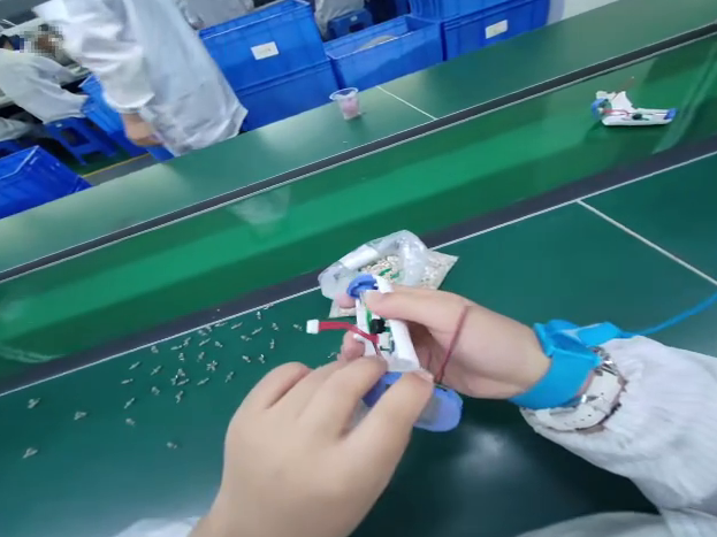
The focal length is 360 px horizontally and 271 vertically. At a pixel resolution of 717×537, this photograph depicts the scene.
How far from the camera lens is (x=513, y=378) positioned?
0.667 feet

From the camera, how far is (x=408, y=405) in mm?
174

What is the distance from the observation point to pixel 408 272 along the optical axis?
16.54 inches

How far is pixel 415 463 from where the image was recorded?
521mm

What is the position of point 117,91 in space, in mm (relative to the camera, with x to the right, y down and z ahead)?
(-657, -636, 867)

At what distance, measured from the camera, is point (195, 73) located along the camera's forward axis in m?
0.970

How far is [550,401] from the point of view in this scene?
21.1 centimetres

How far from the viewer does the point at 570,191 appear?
53.5 cm

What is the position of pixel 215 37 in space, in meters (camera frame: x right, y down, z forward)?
(-0.595, -1.277, 1.324)

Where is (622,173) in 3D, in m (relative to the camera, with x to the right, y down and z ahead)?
(0.380, -0.185, 0.536)

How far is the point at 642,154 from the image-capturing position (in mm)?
555

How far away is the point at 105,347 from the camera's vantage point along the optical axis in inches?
22.90
